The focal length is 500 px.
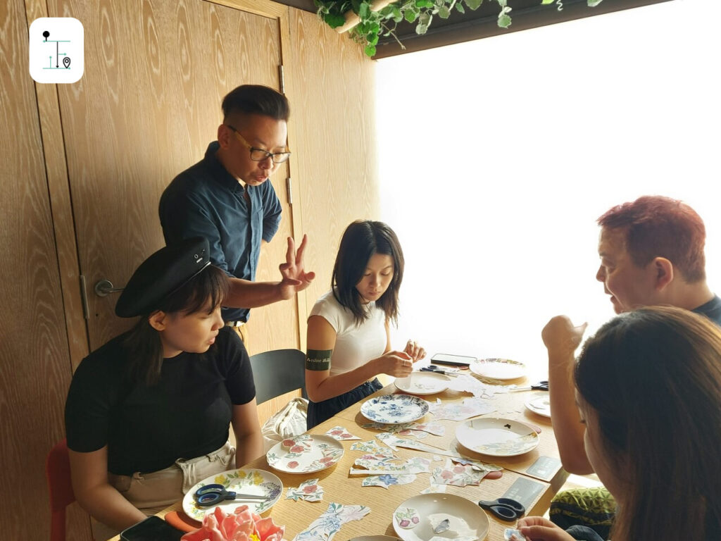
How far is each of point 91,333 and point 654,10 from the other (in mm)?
2757

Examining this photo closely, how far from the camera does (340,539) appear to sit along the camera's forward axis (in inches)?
37.1

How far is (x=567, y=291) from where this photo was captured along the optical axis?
2.71m

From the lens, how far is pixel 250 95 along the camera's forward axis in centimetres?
181

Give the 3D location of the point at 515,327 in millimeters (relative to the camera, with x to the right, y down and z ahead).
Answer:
(888, 326, 2900)

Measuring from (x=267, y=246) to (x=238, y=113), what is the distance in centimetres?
81

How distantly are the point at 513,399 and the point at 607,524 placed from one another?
40 centimetres

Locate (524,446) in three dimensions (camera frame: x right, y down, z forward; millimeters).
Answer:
(408, 438, 1252)

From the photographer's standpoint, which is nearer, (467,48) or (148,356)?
(148,356)

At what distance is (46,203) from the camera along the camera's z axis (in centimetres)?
173

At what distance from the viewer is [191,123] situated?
2.17 meters

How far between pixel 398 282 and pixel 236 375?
0.71 metres

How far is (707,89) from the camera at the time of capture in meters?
2.20

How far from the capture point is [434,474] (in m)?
1.16

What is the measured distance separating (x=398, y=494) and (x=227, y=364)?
0.65m

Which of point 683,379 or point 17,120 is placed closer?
point 683,379

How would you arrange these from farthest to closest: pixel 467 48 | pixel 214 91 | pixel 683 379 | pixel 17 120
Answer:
pixel 467 48 → pixel 214 91 → pixel 17 120 → pixel 683 379

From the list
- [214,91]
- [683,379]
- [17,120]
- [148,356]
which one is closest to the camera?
[683,379]

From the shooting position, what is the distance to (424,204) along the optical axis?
10.4ft

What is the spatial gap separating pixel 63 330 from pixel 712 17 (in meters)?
2.89

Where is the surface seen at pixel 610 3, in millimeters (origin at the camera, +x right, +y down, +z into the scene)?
(1146, -1220, 2311)

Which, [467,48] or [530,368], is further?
[467,48]

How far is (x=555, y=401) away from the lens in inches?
47.3
